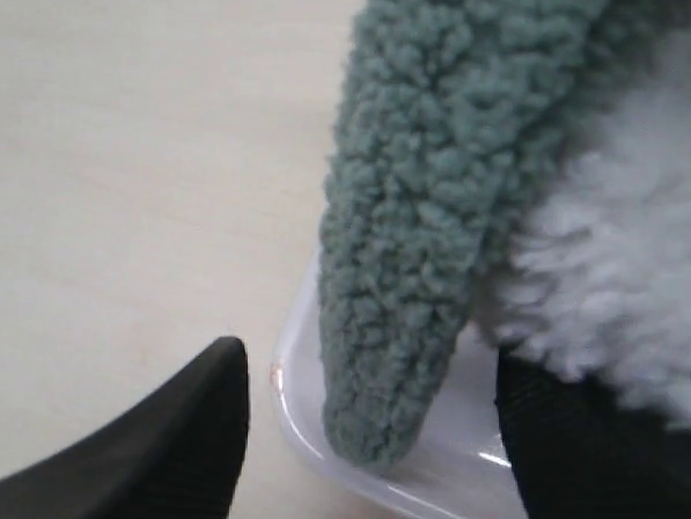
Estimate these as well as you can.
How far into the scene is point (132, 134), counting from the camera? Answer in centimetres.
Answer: approx. 24.1cm
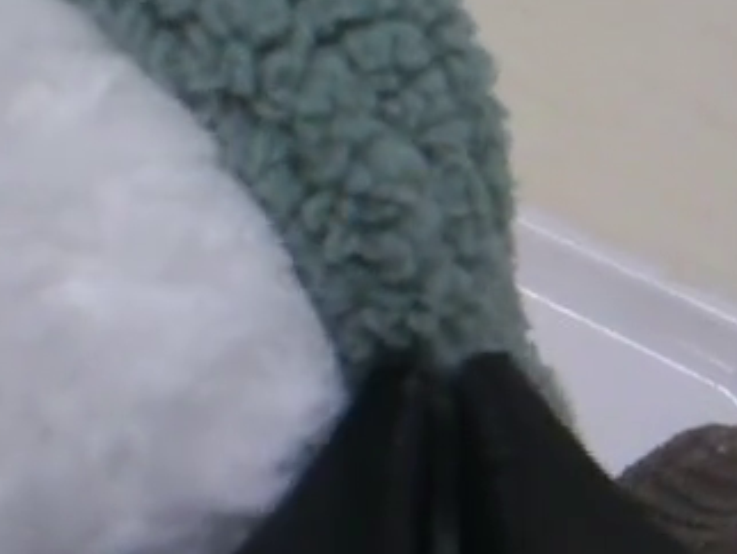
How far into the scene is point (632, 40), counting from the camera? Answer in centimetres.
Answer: approx. 32.4cm
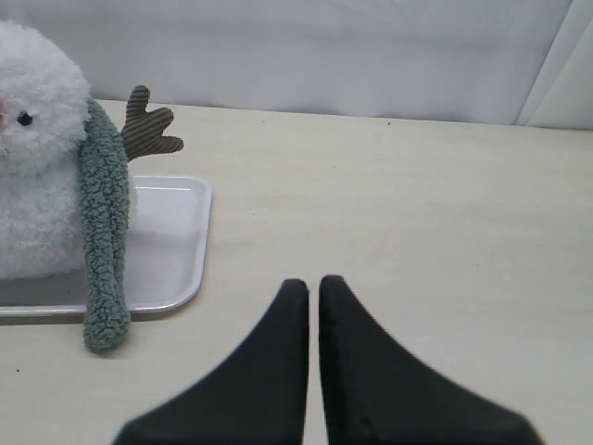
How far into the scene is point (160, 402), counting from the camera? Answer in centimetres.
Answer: approx. 29.2cm
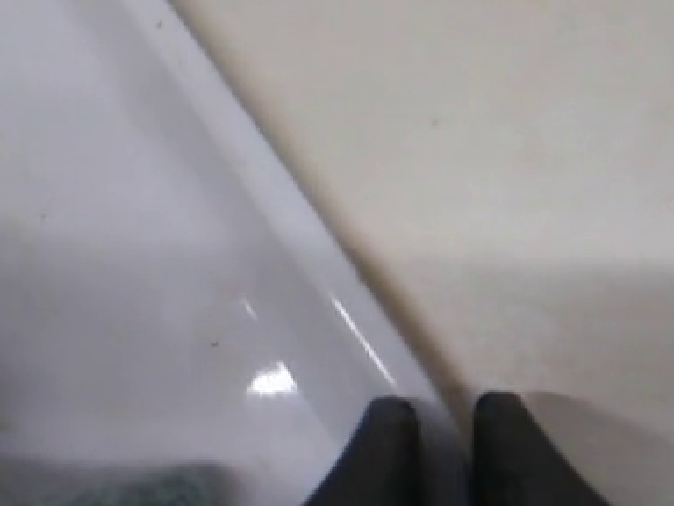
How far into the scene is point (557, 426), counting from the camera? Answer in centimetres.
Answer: approx. 12.5cm
